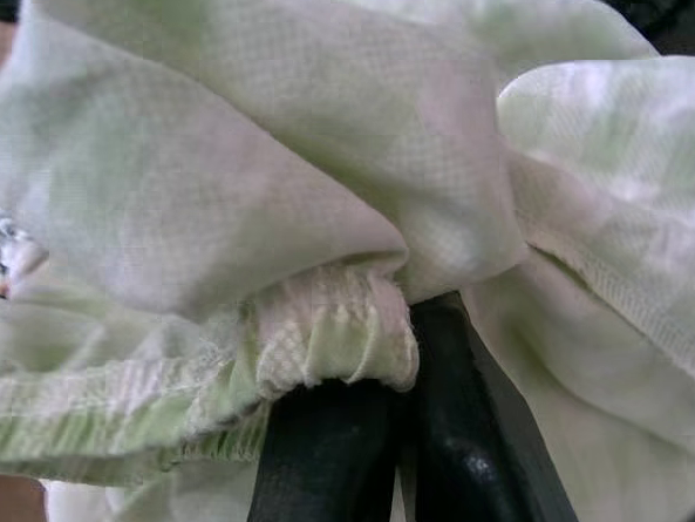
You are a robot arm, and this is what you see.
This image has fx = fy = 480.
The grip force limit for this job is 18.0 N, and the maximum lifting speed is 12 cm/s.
(1) I want to know how far the pale green garment at (268, 184) is from the camera. A rough figure will do.
Solution: Estimated at 6 cm.
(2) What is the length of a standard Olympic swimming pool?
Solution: A standard Olympic swimming pool is 50 metres long.
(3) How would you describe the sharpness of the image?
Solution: Slightly soft and grainy
(4) Depth comparison between the surface at (113, 382) and the surface at (648, 397): which is farther?
Solution: The surface at (648, 397), it's more distant.
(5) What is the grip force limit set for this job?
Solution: The grip force limit is 18.0 N.
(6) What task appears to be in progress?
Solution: The gripper appears to be handling a piece of fabric by its gathered edge.
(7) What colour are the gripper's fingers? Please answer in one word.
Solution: Black
